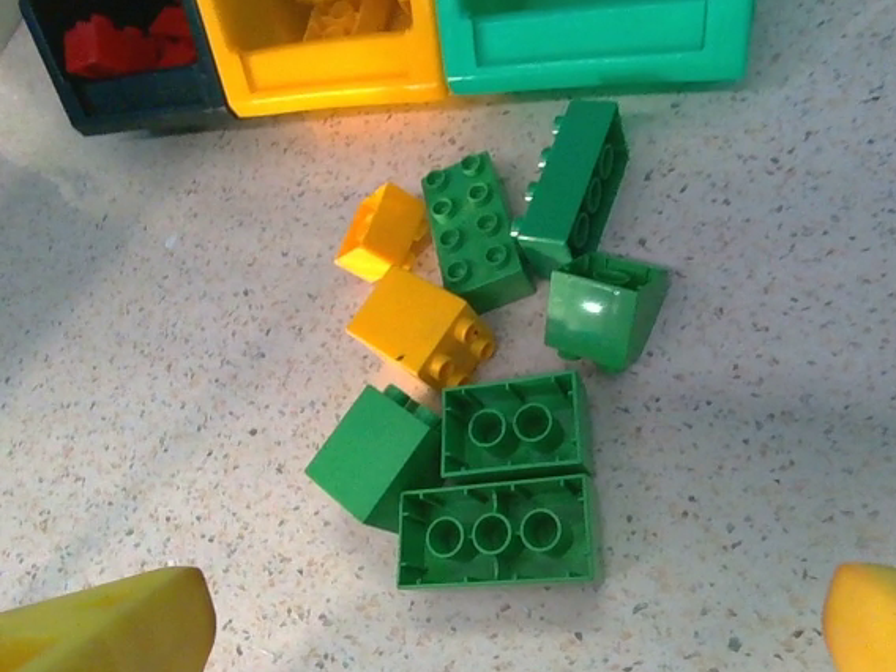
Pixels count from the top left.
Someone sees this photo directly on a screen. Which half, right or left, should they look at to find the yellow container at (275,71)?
Left.
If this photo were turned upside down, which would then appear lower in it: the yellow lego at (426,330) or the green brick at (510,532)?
The yellow lego.
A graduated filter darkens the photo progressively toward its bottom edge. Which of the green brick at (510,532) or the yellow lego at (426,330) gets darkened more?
The green brick.
